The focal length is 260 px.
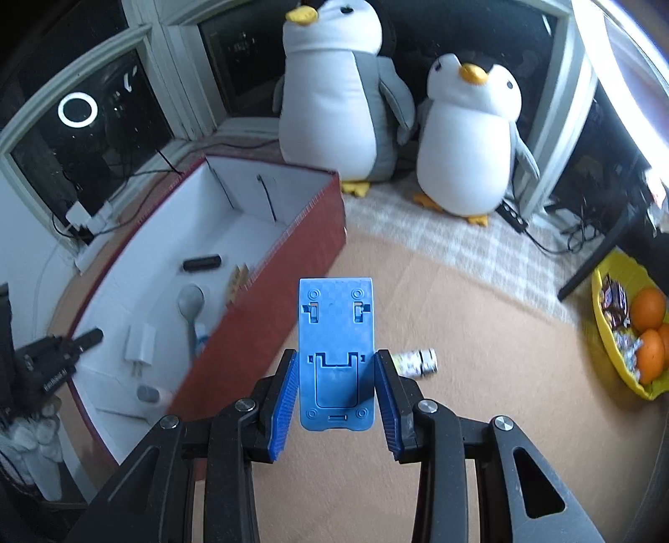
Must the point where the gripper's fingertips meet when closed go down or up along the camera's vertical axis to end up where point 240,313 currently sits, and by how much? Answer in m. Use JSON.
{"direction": "up", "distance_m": 0.021}

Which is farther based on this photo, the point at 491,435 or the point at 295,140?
the point at 295,140

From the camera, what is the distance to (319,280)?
12.4 cm

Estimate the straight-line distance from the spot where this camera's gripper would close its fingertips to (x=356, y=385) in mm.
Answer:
20

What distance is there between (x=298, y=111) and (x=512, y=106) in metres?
0.249

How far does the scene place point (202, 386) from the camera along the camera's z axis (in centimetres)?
14.5

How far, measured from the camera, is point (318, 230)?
0.214 m

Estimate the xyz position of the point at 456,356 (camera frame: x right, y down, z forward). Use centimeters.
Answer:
(11.5, 6.4, 22.3)

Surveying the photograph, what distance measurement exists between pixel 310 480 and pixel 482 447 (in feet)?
0.597

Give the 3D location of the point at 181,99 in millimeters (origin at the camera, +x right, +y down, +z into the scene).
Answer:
(-365, -450, 399)

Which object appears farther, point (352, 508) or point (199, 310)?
point (199, 310)

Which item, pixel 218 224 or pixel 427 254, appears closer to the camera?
pixel 427 254

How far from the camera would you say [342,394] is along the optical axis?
0.368 ft

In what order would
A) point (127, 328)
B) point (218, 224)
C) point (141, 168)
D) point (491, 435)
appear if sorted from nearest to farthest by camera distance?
1. point (491, 435)
2. point (127, 328)
3. point (218, 224)
4. point (141, 168)

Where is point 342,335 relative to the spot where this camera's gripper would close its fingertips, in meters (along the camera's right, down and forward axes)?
(0.002, -0.016, -0.012)

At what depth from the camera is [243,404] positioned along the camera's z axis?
0.078m

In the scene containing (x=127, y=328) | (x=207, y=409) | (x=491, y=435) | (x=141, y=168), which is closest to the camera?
(x=491, y=435)

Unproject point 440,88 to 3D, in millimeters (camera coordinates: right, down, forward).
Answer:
(110, -212, 192)

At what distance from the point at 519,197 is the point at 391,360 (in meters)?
0.358

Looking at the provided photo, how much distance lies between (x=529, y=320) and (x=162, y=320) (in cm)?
43.6

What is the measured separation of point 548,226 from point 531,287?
131 mm

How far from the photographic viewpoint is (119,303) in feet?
0.732

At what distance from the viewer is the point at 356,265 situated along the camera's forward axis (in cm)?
28.1

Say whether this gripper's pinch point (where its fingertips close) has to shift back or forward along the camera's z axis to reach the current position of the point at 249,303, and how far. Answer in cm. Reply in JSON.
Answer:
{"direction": "forward", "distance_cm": 3.7}

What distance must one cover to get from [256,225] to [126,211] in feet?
1.227

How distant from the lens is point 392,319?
0.812 feet

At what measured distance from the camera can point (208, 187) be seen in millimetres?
286
